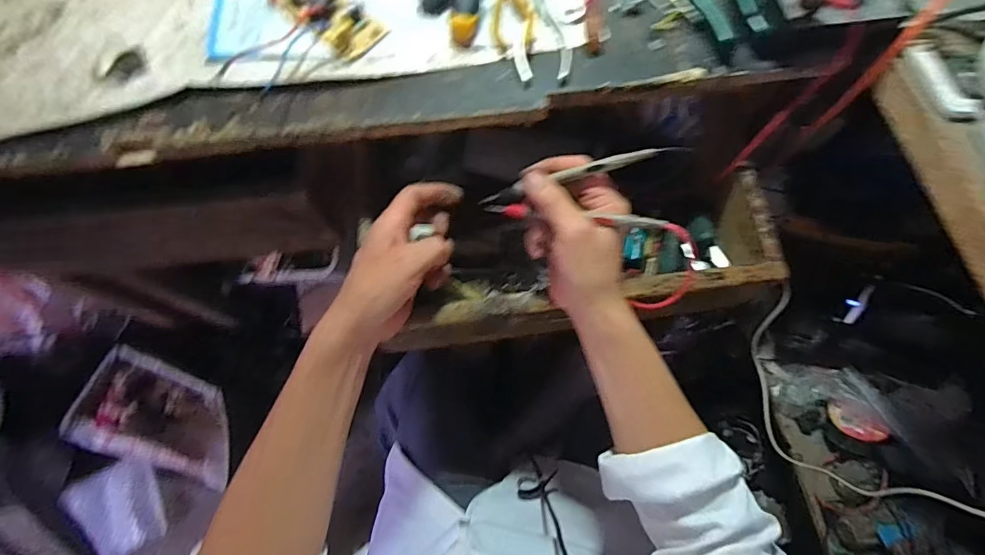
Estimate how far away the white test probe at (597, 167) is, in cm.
38.2
